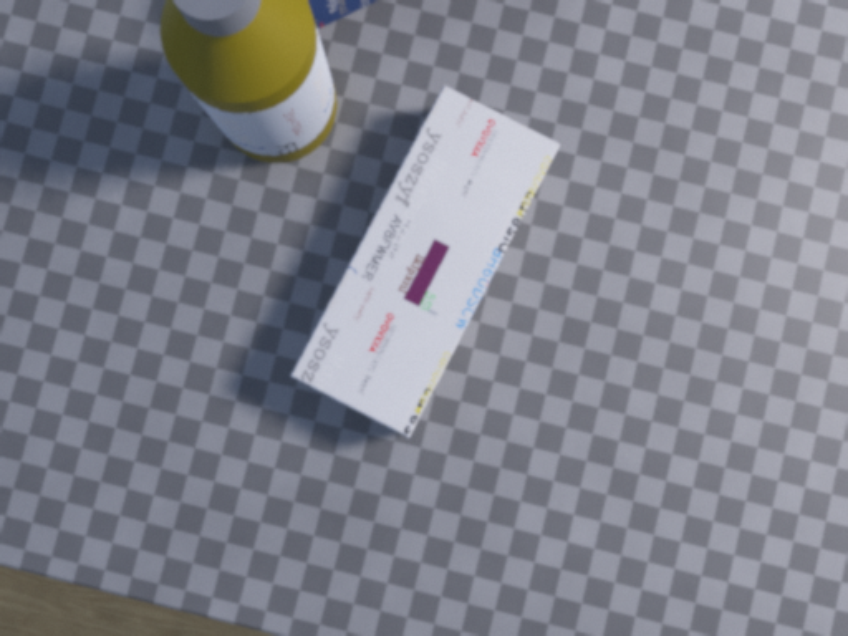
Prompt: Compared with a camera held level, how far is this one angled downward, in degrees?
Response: 86 degrees

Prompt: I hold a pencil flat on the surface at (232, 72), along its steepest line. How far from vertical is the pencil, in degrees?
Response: 35 degrees

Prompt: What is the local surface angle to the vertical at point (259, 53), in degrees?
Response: 35 degrees

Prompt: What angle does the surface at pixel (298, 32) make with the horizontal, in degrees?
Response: 56 degrees

